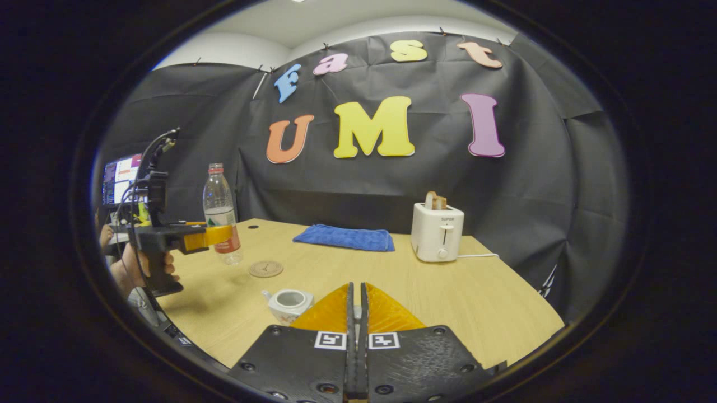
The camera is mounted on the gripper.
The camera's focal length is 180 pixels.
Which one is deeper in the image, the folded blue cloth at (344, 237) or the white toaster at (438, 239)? The more distant is the folded blue cloth.
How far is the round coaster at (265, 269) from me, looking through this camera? The round coaster at (265, 269) sits about 379 mm away.
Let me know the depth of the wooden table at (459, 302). Roughly 256 mm.
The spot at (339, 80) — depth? The spot at (339, 80) sits about 718 mm away.
